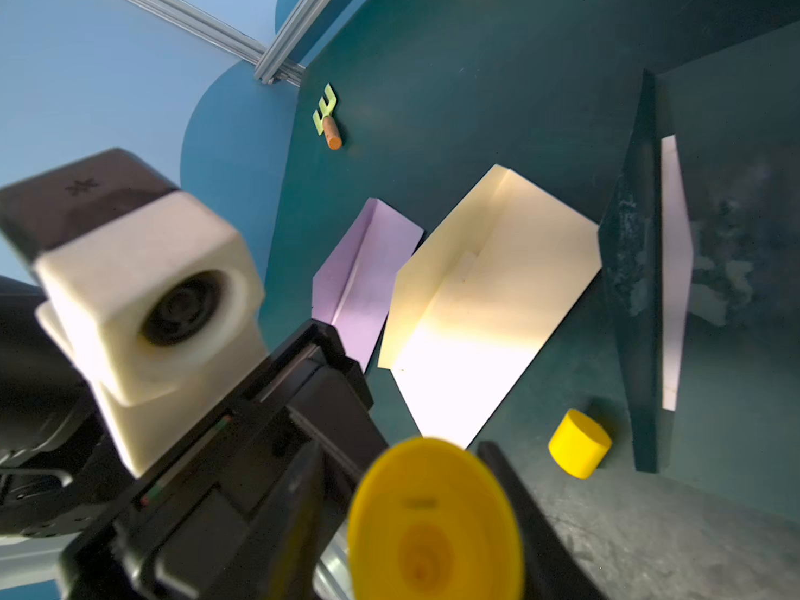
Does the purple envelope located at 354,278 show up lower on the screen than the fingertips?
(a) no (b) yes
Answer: (a) no
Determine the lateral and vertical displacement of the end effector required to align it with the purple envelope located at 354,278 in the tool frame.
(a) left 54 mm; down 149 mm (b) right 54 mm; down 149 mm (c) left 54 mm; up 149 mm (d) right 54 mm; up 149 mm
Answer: (a) left 54 mm; down 149 mm
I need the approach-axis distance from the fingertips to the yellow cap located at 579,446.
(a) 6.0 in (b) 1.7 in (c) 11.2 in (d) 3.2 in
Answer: (d) 3.2 in
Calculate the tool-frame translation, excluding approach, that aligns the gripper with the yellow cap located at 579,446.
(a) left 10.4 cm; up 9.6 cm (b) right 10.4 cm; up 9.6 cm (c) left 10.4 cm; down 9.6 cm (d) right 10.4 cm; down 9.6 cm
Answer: (d) right 10.4 cm; down 9.6 cm
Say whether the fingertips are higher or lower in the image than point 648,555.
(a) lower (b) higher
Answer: (b) higher
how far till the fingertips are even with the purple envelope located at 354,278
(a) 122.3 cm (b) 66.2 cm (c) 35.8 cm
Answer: (c) 35.8 cm
